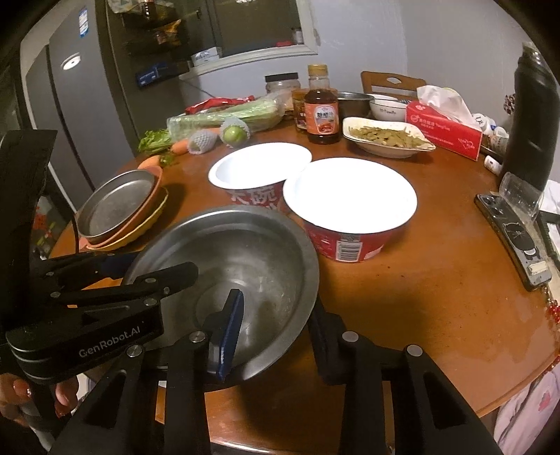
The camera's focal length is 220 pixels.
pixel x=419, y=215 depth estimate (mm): 202
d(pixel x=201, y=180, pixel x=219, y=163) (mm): 114
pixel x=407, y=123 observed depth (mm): 344
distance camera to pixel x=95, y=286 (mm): 194
